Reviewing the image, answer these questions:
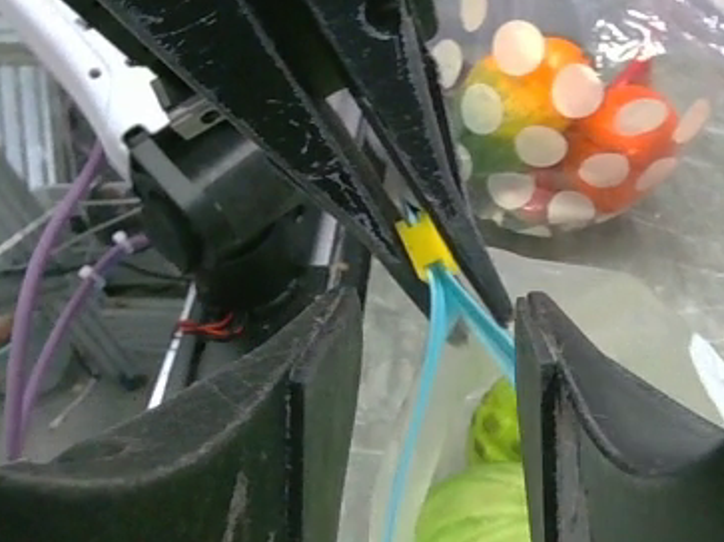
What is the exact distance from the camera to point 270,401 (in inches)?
3.81

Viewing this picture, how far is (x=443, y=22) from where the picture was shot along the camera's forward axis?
1.478ft

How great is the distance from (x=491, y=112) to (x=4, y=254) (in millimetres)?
829

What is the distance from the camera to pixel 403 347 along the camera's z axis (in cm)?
48.7

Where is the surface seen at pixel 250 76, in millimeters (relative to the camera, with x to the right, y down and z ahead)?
(-21, -37, 152)

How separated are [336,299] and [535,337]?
0.04 meters

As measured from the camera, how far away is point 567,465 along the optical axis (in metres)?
0.08

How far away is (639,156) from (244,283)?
0.24m

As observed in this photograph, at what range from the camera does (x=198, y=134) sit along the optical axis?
0.41 metres

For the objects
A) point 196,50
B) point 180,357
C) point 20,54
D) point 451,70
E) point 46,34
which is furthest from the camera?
point 20,54

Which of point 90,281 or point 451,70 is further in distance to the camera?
point 90,281

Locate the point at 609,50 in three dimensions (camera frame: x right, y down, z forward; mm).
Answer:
(132, -118, 399)

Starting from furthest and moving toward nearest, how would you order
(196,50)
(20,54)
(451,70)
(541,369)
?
(20,54)
(451,70)
(196,50)
(541,369)

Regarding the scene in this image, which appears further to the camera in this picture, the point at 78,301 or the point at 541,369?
the point at 78,301

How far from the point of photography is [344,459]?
0.468ft

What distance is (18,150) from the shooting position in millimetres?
1115

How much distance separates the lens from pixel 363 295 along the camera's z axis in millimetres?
514

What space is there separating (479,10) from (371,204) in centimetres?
29.3

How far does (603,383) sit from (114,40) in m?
0.12

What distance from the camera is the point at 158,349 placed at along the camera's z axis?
4.407 ft

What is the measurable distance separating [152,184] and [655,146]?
0.27 metres

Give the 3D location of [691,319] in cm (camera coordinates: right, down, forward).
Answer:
(20.3, 3.1, 46.5)

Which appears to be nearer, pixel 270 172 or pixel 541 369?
pixel 541 369
